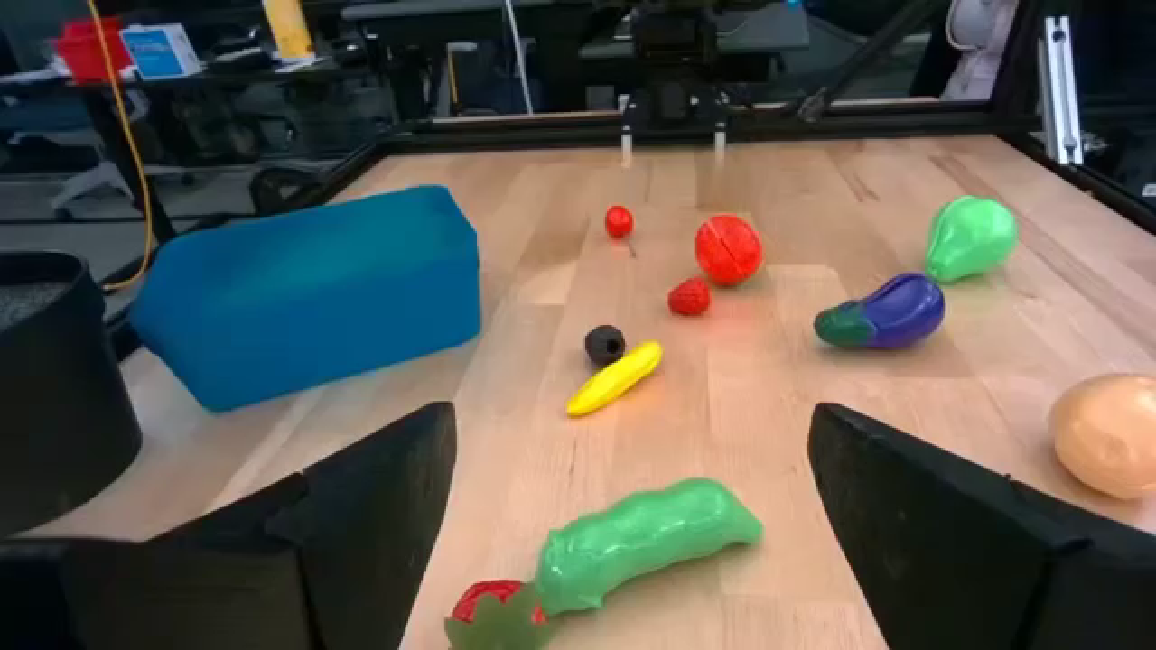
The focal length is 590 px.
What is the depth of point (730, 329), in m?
0.359
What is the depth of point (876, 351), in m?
0.330
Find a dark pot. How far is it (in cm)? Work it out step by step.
Position in the image: (69, 430)
Edge pixels: (70, 255), (70, 510)
Size in the image = 510 - 255 = 255 px
Real size ≈ 12.4 cm
Depth = focal length · real size / size in the image = 590 · 12.4 / 255 = 28.7 cm
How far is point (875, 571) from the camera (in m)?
0.086
